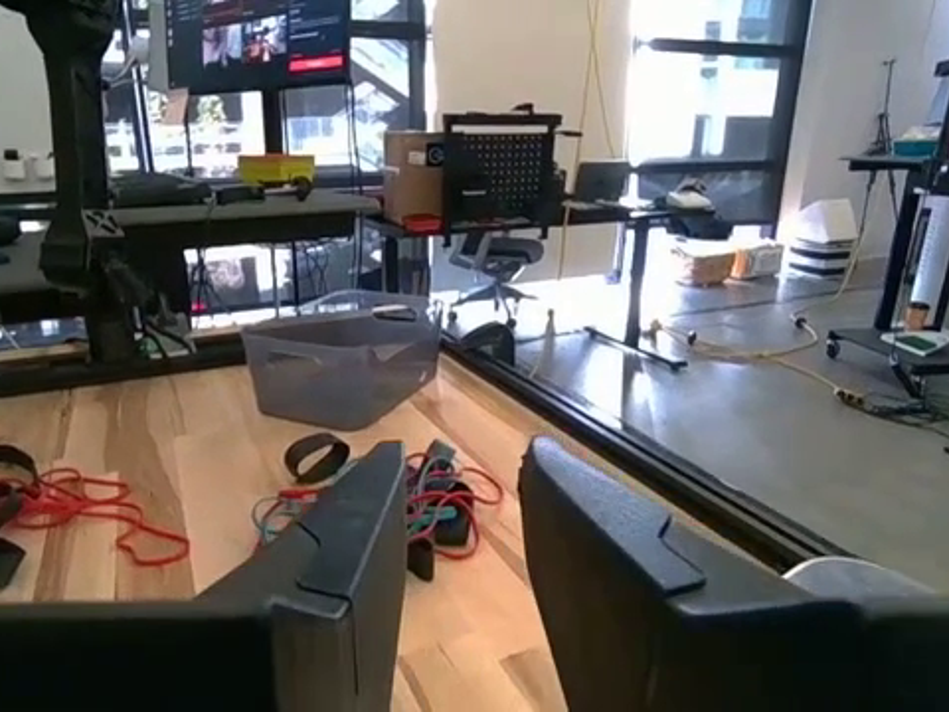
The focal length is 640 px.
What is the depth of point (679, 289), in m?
4.535
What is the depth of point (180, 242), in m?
1.008
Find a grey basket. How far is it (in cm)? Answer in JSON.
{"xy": [343, 358], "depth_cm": 54.7}
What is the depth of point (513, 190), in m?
2.501
